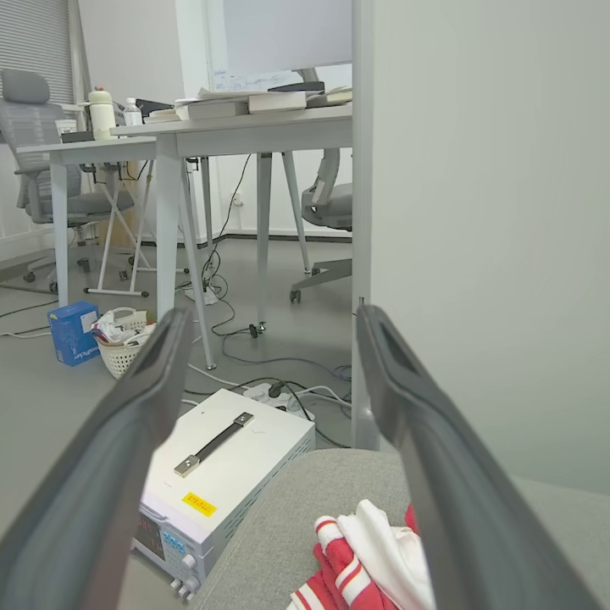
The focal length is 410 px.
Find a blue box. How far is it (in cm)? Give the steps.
Location: (72, 318)
Opposite edges: (70, 304), (83, 361)
Size in the image = √((83 − 70)² + (361 − 304)²) = 58 px
True size ≈ 21.3 cm
Distance from the camera = focal length × true size ÷ size in the image = 410 × 21.3 ÷ 58 = 150.6 cm
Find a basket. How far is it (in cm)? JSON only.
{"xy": [117, 354], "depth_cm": 129.6}
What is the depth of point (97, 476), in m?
0.064
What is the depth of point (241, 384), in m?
1.296
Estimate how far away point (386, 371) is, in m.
0.082
